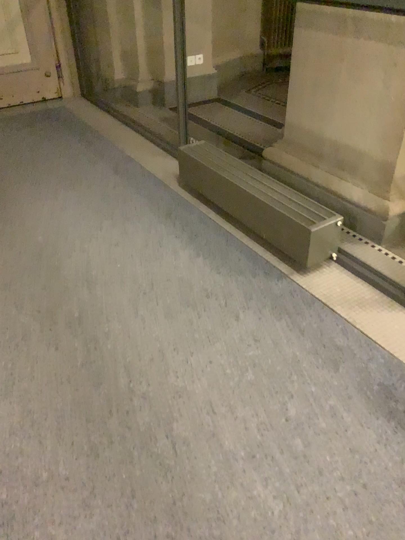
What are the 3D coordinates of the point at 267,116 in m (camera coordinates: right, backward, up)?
(0.62, -4.18, 1.38)

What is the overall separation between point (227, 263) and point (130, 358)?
2.46 ft

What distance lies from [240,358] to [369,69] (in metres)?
1.56

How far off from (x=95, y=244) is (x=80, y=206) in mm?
465

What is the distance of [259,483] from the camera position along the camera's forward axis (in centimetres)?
135

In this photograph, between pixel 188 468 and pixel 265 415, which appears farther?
pixel 265 415

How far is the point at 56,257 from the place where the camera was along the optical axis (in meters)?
2.33

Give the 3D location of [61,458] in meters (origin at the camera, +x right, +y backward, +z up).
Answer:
(-0.44, -1.42, -0.61)

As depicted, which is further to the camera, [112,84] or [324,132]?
[112,84]

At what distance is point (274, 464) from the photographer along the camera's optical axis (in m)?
1.39

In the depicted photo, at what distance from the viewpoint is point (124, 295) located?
207 cm

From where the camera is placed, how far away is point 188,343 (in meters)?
1.82

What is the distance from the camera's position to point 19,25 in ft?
13.7

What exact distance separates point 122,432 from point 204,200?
1.60m

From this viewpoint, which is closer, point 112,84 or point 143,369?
point 143,369

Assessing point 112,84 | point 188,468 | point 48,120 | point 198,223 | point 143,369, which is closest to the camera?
point 188,468

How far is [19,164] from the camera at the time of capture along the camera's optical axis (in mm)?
3336

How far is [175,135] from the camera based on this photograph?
319 cm

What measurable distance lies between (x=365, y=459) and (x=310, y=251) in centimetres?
96

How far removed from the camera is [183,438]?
1.47 metres

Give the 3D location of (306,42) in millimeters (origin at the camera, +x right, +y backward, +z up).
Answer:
(585, -2510, 1246)

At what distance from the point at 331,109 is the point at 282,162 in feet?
1.61

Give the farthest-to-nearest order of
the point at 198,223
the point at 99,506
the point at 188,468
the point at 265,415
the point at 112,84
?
the point at 112,84, the point at 198,223, the point at 265,415, the point at 188,468, the point at 99,506
